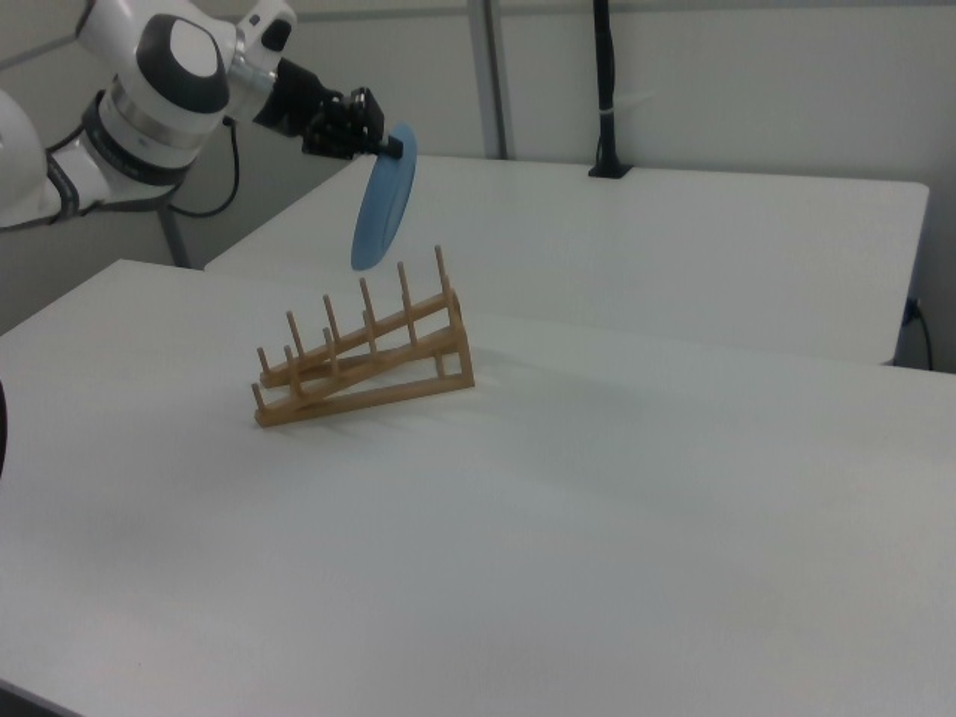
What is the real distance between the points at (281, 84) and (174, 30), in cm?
14.4
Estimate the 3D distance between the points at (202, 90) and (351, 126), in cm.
22.4
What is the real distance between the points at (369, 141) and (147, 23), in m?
0.277
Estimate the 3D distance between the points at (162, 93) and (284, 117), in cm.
17.7
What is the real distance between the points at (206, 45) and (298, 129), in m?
0.152
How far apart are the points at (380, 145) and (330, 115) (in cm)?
7.5
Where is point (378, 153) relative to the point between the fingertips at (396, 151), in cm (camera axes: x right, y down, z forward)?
-2.0, 0.5, -1.3
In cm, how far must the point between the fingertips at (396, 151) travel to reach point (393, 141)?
2.5
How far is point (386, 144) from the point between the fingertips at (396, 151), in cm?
2.8
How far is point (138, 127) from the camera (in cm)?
82.2
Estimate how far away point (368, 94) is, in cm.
98.2
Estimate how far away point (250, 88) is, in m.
0.918
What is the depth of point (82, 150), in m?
0.848
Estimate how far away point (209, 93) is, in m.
0.823
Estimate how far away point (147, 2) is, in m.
0.847
